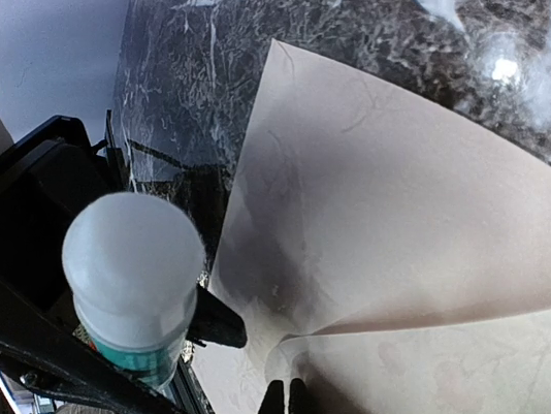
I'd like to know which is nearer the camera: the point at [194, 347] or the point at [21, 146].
The point at [21, 146]
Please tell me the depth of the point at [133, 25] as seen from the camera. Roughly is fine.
13in
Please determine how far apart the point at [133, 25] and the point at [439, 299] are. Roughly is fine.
16in
